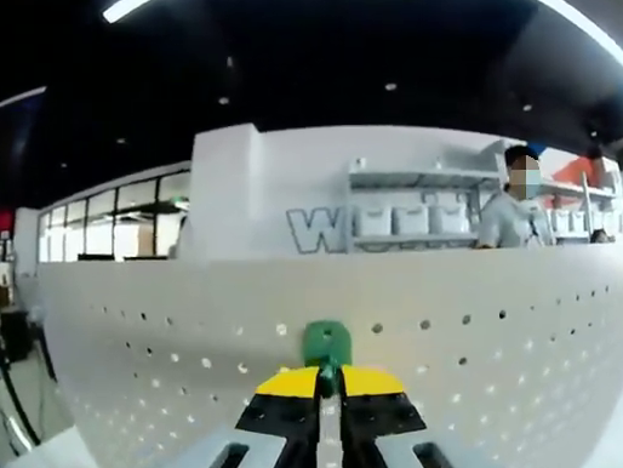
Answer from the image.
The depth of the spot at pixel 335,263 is 13 cm.
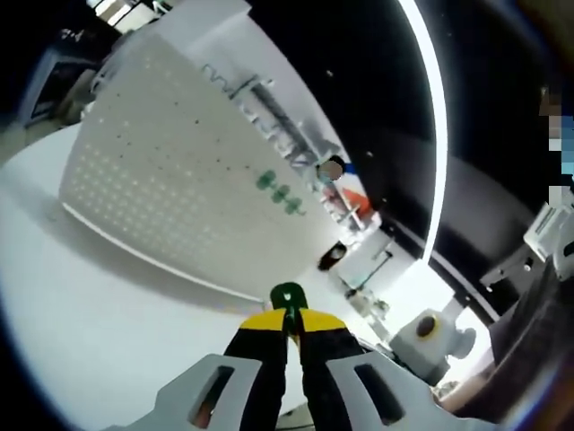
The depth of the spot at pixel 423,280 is 417 cm.
